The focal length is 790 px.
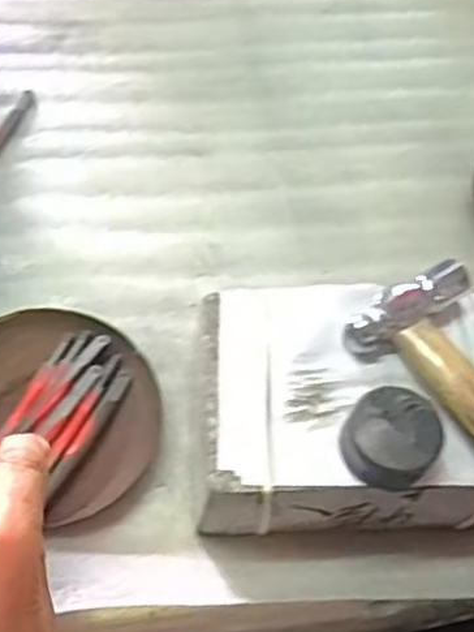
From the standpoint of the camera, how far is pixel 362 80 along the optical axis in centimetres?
55.0

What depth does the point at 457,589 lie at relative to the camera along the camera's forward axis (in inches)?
13.69

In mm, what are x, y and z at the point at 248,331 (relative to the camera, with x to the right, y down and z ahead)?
(5, 8, 356)

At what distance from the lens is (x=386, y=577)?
0.35 metres

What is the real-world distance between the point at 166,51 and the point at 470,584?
381 mm

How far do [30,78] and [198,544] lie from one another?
322 millimetres

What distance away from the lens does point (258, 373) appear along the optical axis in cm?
34.6

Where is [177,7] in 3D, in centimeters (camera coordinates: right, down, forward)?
(-4.2, -20.5, 56.5)

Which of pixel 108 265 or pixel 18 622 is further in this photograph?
pixel 108 265

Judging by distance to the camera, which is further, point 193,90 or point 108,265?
point 193,90

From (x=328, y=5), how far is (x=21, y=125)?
0.23 meters

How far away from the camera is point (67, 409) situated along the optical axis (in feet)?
1.21

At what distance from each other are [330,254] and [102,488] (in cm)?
19.3

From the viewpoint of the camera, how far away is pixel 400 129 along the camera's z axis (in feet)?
1.72

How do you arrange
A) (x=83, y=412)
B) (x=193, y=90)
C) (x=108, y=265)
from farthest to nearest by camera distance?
(x=193, y=90)
(x=108, y=265)
(x=83, y=412)

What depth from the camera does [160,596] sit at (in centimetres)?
32.7

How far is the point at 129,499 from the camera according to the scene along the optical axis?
1.199 feet

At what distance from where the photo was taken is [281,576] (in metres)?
0.35

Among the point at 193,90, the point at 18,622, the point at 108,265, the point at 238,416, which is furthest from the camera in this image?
the point at 193,90

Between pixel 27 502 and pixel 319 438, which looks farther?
pixel 319 438

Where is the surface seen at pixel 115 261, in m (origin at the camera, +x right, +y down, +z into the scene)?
(-0.068, -0.029, 0.442)

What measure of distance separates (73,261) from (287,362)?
0.15m

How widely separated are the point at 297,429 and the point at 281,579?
0.07 metres
